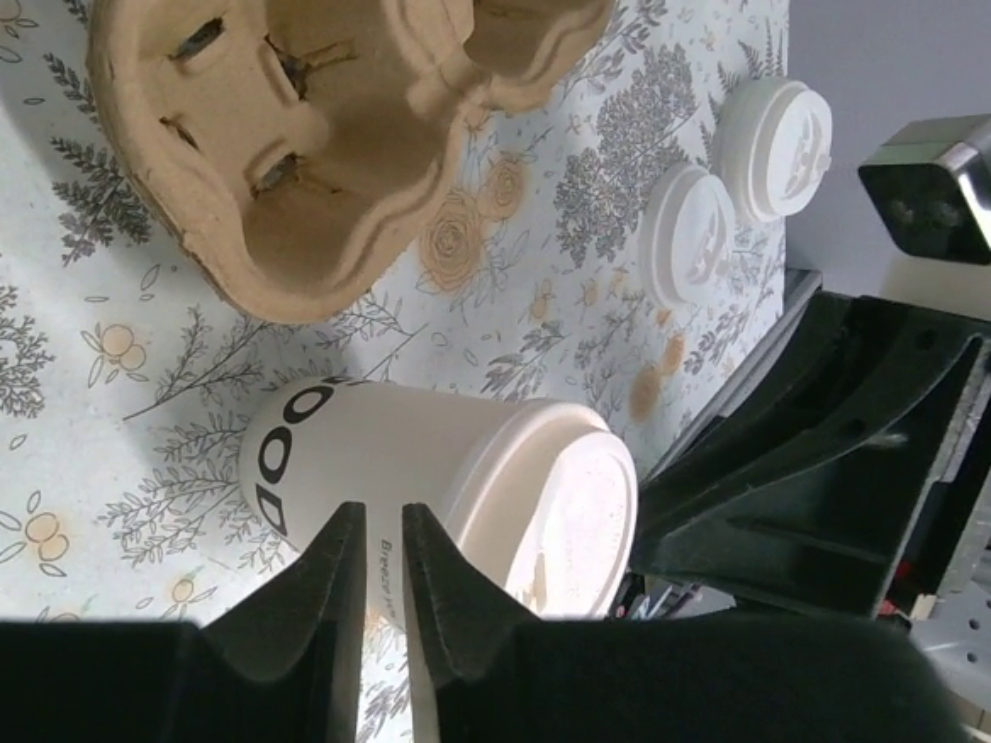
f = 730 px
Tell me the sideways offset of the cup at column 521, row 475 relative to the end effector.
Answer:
Right by 33 mm
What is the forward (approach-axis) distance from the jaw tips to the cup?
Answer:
About 24 mm
